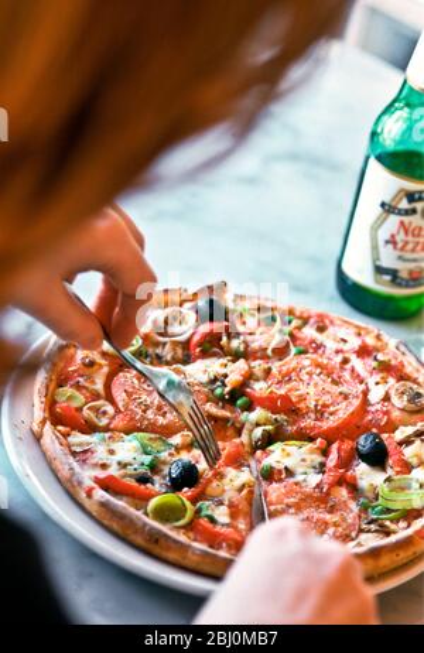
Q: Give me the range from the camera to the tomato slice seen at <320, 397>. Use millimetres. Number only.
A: 913
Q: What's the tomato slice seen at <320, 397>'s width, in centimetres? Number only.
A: 6.9
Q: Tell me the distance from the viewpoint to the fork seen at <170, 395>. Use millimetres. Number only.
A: 861
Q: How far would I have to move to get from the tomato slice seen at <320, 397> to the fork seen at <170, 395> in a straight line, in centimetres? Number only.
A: 11.0
